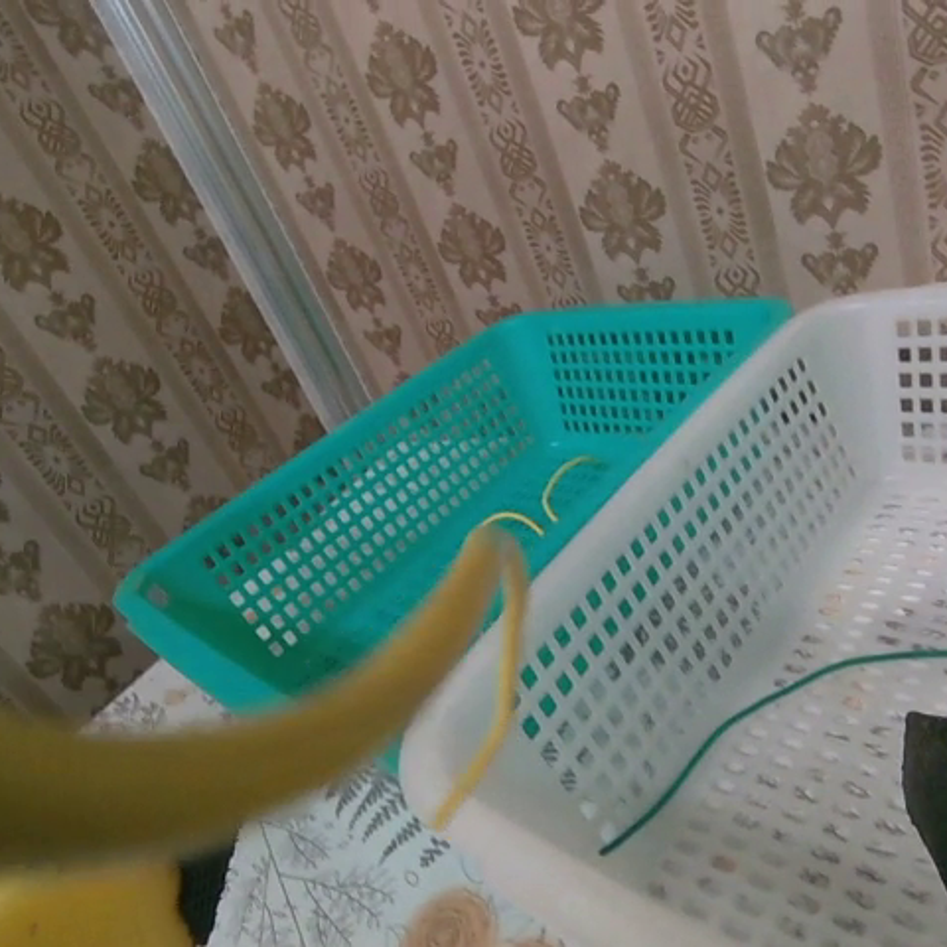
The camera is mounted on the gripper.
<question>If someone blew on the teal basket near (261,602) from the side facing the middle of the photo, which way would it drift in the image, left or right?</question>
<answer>Left.</answer>
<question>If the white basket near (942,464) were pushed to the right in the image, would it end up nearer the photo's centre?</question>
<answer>No.</answer>
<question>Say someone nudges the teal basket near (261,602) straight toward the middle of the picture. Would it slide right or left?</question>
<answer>Right.</answer>
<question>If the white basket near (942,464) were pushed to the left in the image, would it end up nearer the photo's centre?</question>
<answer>Yes.</answer>
